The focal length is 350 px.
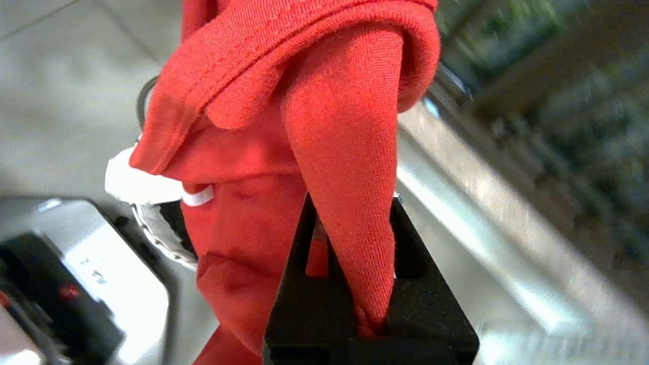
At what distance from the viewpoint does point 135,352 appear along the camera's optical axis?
60.5 cm

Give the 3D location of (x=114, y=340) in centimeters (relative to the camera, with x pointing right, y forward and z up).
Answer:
(-37.3, 60.3, -28.1)

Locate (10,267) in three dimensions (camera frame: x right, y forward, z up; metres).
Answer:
(-0.565, 0.607, -0.152)

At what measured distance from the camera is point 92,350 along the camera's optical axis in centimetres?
58.5

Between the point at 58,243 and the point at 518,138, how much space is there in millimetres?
951

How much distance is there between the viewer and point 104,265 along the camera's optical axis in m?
0.65

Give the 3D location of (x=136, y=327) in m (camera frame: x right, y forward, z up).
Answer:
(-0.344, 0.625, -0.265)

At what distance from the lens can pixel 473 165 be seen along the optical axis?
0.77 meters

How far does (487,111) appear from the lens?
0.74 metres

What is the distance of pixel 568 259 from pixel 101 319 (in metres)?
0.94

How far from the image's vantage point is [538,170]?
74.8 centimetres

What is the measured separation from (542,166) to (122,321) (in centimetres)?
88.4

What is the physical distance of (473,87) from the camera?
742 mm

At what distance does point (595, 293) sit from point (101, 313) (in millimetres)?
991

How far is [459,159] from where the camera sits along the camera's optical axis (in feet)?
2.54

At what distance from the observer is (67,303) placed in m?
0.61
